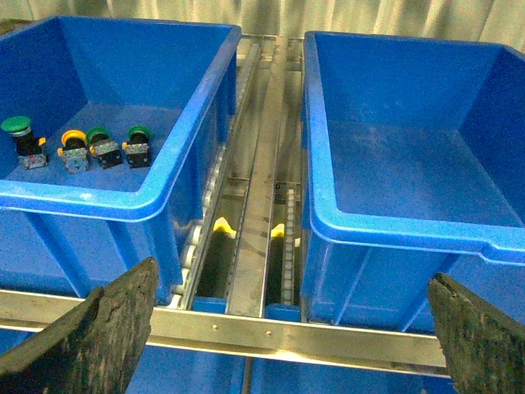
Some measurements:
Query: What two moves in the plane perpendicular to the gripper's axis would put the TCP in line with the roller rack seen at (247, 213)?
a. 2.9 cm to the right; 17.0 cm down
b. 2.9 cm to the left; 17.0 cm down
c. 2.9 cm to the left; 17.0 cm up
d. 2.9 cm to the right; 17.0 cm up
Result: b
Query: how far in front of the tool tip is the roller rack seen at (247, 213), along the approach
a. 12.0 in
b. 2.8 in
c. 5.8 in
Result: a
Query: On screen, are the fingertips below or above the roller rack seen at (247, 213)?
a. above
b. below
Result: b
